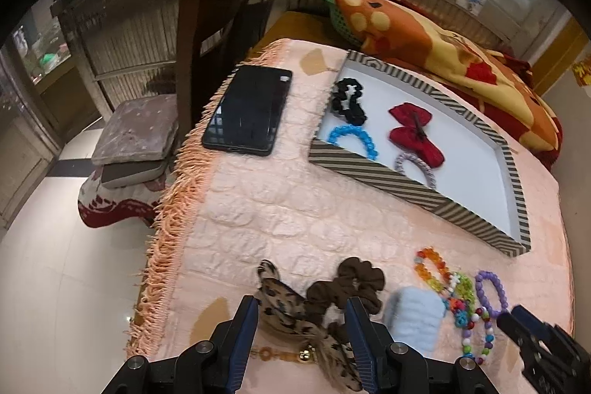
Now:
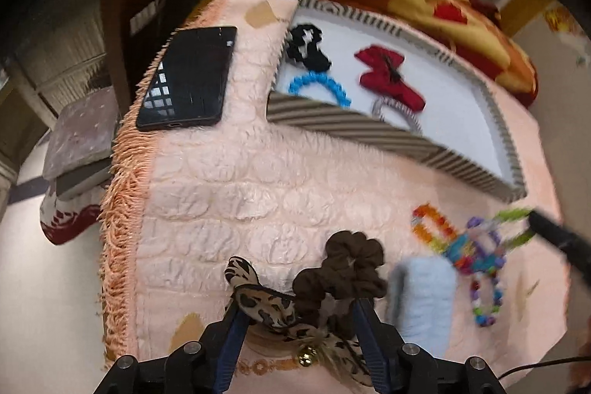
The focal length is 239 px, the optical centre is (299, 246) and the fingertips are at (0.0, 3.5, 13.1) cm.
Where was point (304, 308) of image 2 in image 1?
[312, 311]
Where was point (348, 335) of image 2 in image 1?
[343, 341]
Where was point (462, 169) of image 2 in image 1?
[467, 221]
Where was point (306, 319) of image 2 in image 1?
[312, 319]
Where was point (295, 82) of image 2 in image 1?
[335, 131]
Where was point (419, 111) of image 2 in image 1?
[437, 167]
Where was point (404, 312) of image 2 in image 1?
[393, 331]
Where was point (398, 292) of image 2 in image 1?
[391, 315]
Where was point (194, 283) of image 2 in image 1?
[228, 275]
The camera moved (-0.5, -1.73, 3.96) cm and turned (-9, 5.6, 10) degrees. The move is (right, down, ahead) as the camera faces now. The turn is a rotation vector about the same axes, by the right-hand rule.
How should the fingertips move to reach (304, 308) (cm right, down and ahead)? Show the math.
In image 1: (312, 311)
Lens distortion: small
Without the rotation = (312, 311) rotated by (9, -5.6, -10) degrees = (296, 271)
Shift in y = 271 - 308 = -37 px
Pixels from centre = 271 - 246 = 25 px
Depth = (focal length * move down - pixels from centre * move ahead) / shift = (239 * (-1.73) - 25 * 3.96) / (-37) = (-413.47 - 99) / (-37) = -512.47 / (-37) = 13.9 cm
Right of the camera = (x - centre x) * depth / focal length = (304 - 299) * 13.9 / 239 = 0.3 cm
Down from the camera = (y - centre y) * depth / focal length = (308 - 246) * 13.9 / 239 = 3.6 cm
From the fingertips = (right, down, depth) - fingertips = (0.3, 3.6, 13.9) - (0.0, 3.5, 13.1) = (0.3, 0.1, 0.8) cm
Is that point where the fingertips would close? maybe
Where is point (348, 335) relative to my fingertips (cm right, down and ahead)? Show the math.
In image 1: (343, 341)
Lens distortion: small
Without the rotation = (343, 341) rotated by (9, -5.6, -10) degrees = (330, 292)
Shift in y = 292 - 335 = -43 px
Pixels from centre = 292 - 246 = 46 px
Depth = (focal length * move down - pixels from centre * move ahead) / shift = (239 * (-1.73) - 46 * 3.96) / (-43) = (-413.47 - 182.16) / (-43) = -595.63 / (-43) = 13.9 cm
Right of the camera ≈ 3.0 cm
Down from the camera ≈ 5.5 cm
From the fingertips = (right, down, depth) - fingertips = (3.0, 5.5, 13.9) - (0.0, 3.5, 13.1) = (3.0, 2.0, 0.8) cm
Is that point where the fingertips would close? no
